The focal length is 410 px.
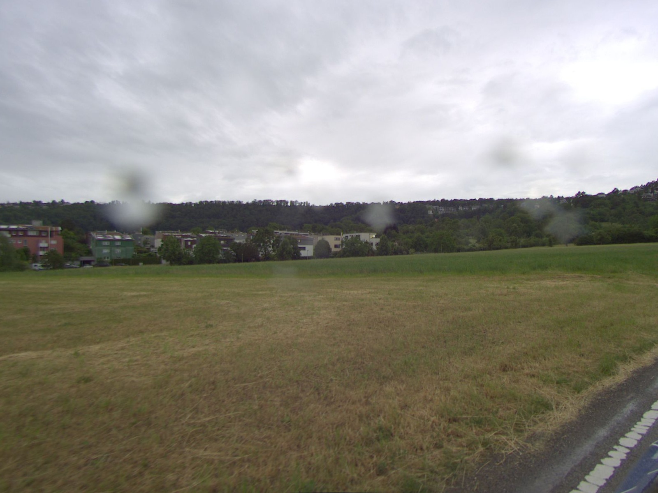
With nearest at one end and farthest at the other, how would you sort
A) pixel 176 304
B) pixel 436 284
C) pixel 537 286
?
pixel 176 304 → pixel 537 286 → pixel 436 284

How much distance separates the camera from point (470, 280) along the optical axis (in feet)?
52.7

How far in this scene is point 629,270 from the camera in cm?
1683

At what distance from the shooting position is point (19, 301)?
13144 mm

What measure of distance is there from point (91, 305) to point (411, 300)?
8.90 meters

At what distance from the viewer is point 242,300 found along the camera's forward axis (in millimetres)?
11779

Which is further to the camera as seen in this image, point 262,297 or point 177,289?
point 177,289

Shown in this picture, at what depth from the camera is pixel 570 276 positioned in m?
16.0

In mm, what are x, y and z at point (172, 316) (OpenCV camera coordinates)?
(-3481, 1484, 9150)

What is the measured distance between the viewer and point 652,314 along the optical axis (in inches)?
328

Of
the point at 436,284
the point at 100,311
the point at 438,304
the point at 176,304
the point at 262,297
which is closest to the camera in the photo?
the point at 438,304

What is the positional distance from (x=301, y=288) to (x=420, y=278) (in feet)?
19.8

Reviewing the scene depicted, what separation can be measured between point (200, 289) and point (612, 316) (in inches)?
521

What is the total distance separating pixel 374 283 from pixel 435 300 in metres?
5.74

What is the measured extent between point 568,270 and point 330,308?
1352cm

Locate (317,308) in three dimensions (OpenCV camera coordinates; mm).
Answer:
(-266, 1362, 9285)

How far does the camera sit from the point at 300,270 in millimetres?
24528

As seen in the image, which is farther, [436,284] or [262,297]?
[436,284]

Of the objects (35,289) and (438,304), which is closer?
(438,304)

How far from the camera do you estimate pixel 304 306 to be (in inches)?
390

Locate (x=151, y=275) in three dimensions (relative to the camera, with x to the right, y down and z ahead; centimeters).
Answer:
(-1103, 175, 2565)

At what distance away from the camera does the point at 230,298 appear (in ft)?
41.5

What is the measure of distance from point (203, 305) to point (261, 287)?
16.5 feet
